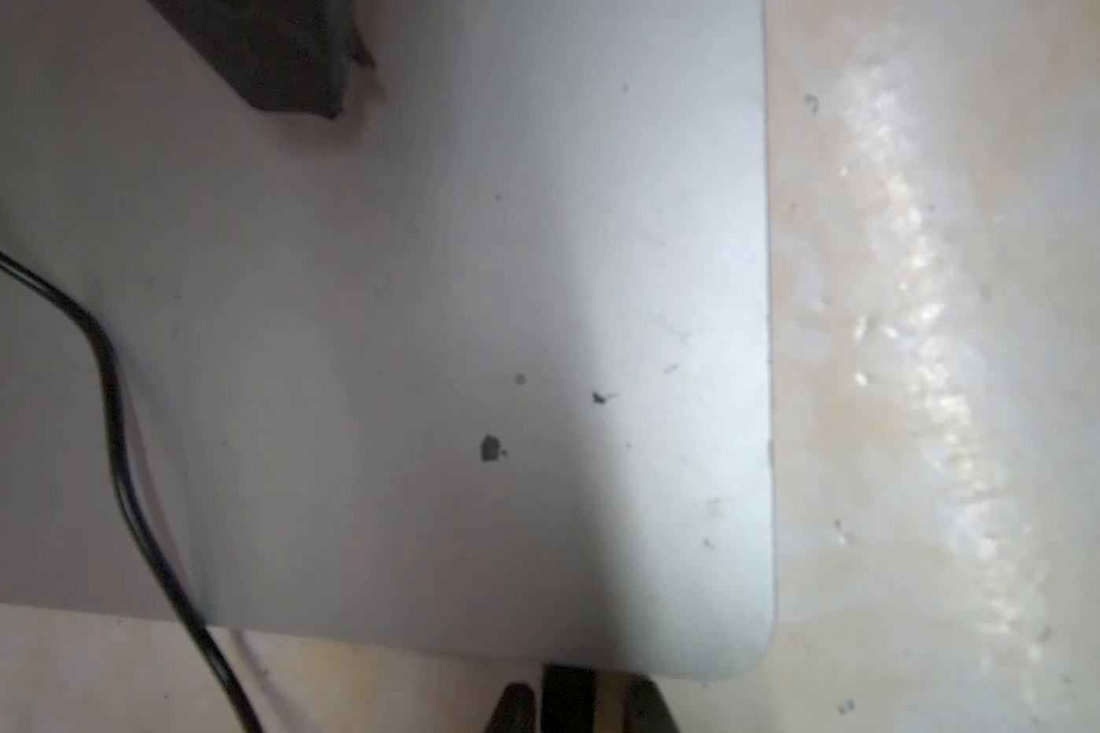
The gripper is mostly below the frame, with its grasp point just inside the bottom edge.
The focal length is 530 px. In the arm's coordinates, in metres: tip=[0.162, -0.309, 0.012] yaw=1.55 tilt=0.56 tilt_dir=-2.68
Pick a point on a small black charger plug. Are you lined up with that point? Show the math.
Small black charger plug: pixel (569, 708)
Going straight down, the gripper lands at: (572, 708)
Gap right in the image ~ 0.000 m
Gap up in the image ~ 0.001 m
Image right, in the arm's axes = (cos(yaw), sin(yaw)) = (cos(1.55), sin(1.55)) = (0.021, 1.000)
Image up, in the arm's axes = (-sin(yaw), cos(yaw)) = (-1.000, 0.021)
Move = gap right * image right + gap up * image up = 0.000 * (0.021, 1.000) + 0.001 * (-1.000, 0.021) = (-0.001, 0.000) m
Goal = tip + move = (0.162, -0.309) + (-0.001, 0.000) = (0.161, -0.309) m
Length of the move = sqrt((-0.001)**2 + 0.000**2) = 0.001 m
Lined up (within 0.02 m)? 0.001 < 0.02, so yes
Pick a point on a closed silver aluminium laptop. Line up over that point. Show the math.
Closed silver aluminium laptop: pixel (343, 352)
Going straight down, the gripper lands at: (572, 708)
Gap right in the image ~ -0.039 m
Gap up in the image ~ 0.060 m
Image right, in the arm's axes = (cos(yaw), sin(yaw)) = (cos(1.55), sin(1.55)) = (0.021, 1.000)
Image up, in the arm's axes = (-sin(yaw), cos(yaw)) = (-1.000, 0.021)
Move = gap right * image right + gap up * image up = -0.039 * (0.021, 1.000) + 0.060 * (-1.000, 0.021) = (-0.061, -0.038) m
Goal = tip + move = (0.162, -0.309) + (-0.061, -0.038) = (0.101, -0.347) m
Length of the move = sqrt((-0.061)**2 + (-0.038)**2) = 0.072 m
Lined up before the move (within 0.02 m)? 0.072 >= 0.02, so no
